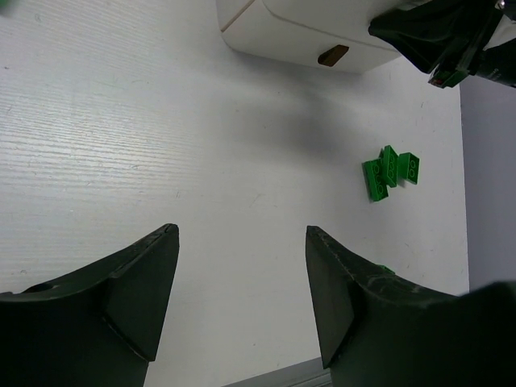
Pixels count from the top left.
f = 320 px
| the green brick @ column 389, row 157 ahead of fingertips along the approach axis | 11.2 inches. |
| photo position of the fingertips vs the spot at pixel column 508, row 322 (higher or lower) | Higher. |
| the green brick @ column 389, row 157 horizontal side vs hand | Right. |
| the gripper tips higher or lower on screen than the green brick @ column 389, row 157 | Lower. |
